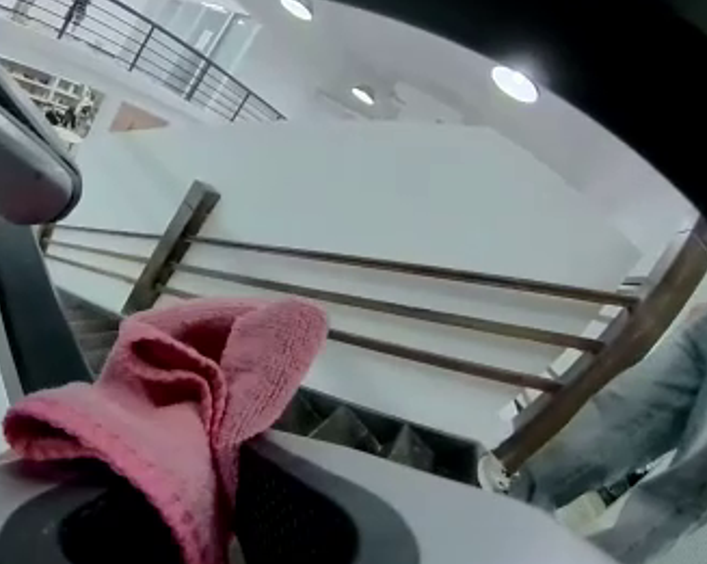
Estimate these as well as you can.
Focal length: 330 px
By how much does the camera's distance to the surface at (x=115, y=189) exceed its distance to the surface at (x=210, y=294) (meters)? A rough figure will do. -> 0.4
The surface at (x=347, y=407) or the surface at (x=191, y=256), farther from camera? -> surface at (x=191, y=256)
Tell me the distance between the camera and the surface at (x=163, y=230). (Unit: meters) A rough figure will do. -> 1.8
What's the spatial distance between the surface at (x=347, y=407) and the surface at (x=163, y=230) (meters)? A rough figure will do. -> 1.5
What depth does the camera see the surface at (x=85, y=243) at (meters)? A rough figure will do. -> 2.1
